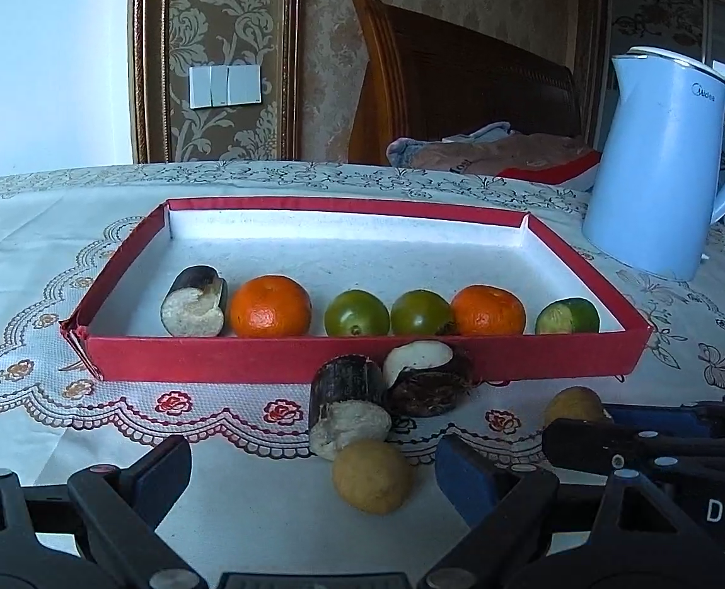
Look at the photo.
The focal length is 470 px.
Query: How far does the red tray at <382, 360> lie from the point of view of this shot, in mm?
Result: Its depth is about 216 mm.
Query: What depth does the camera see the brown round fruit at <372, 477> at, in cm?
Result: Around 15.9 cm.
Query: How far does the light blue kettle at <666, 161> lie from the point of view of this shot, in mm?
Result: 394 mm.
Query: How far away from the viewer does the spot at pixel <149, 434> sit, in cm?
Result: 18.7 cm.
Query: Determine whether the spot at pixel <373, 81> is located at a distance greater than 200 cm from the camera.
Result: No.
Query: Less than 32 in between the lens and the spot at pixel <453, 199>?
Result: Yes.
